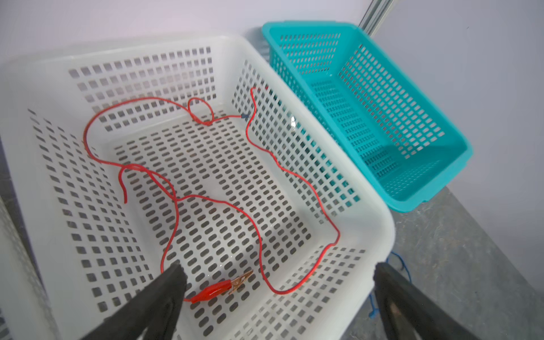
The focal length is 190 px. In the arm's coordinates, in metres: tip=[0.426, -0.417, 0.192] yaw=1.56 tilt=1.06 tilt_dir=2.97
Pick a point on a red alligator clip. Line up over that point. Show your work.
Red alligator clip: pixel (216, 289)
Where the gripper would land: (236, 290)
Gap right in the image ≈ -0.024 m
Gap up in the image ≈ 0.001 m
Image right, in the arm's axes = (cos(yaw), sin(yaw)) = (cos(1.56), sin(1.56)) = (0.011, 1.000)
Image up, in the arm's axes = (-sin(yaw), cos(yaw)) = (-1.000, 0.011)
Move = gap right × image right + gap up × image up = -0.024 × (0.011, 1.000) + 0.001 × (-1.000, 0.011) = (-0.001, -0.024) m
New position = tip + move = (0.426, -0.417) + (-0.001, -0.024) = (0.425, -0.441) m
Distance to move = √((-0.001)² + (-0.024)²) = 0.024 m
Lined up to begin with (within 0.02 m)? 0.024 ≥ 0.02, so no
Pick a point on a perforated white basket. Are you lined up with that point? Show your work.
Perforated white basket: pixel (99, 240)
Where the gripper would land: (236, 290)
Gap right in the image ≈ -0.125 m
Gap up in the image ≈ 0.033 m
Image right, in the arm's axes = (cos(yaw), sin(yaw)) = (cos(1.56), sin(1.56)) = (0.011, 1.000)
Image up, in the arm's axes = (-sin(yaw), cos(yaw)) = (-1.000, 0.011)
Move = gap right × image right + gap up × image up = -0.125 × (0.011, 1.000) + 0.033 × (-1.000, 0.011) = (-0.034, -0.125) m
New position = tip + move = (0.426, -0.417) + (-0.034, -0.125) = (0.392, -0.542) m
Distance to move = √((-0.034)² + (-0.125)²) = 0.130 m
Lined up (within 0.02 m)? 0.130 ≥ 0.02, so no
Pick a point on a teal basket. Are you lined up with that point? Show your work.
Teal basket: pixel (405, 145)
Where the gripper would land: (236, 290)
Gap right in the image ≈ 0.324 m
Gap up in the image ≈ 0.243 m
Image right, in the arm's axes = (cos(yaw), sin(yaw)) = (cos(1.56), sin(1.56)) = (0.011, 1.000)
Image up, in the arm's axes = (-sin(yaw), cos(yaw)) = (-1.000, 0.011)
Move = gap right × image right + gap up × image up = 0.324 × (0.011, 1.000) + 0.243 × (-1.000, 0.011) = (-0.239, 0.327) m
New position = tip + move = (0.426, -0.417) + (-0.239, 0.327) = (0.187, -0.090) m
Distance to move = √((-0.239)² + 0.327²) = 0.405 m
Lined up (within 0.02 m)? 0.405 ≥ 0.02, so no
